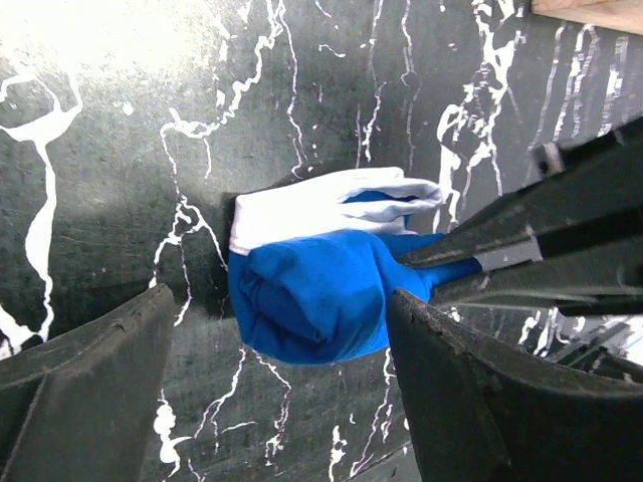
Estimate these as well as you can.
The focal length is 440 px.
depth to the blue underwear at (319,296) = 14 centimetres
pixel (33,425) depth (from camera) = 6 centimetres
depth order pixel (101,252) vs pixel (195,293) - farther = pixel (195,293)
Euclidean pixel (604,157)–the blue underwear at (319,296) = 10 centimetres
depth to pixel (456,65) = 22 centimetres
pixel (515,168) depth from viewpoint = 29 centimetres
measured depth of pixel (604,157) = 14 centimetres
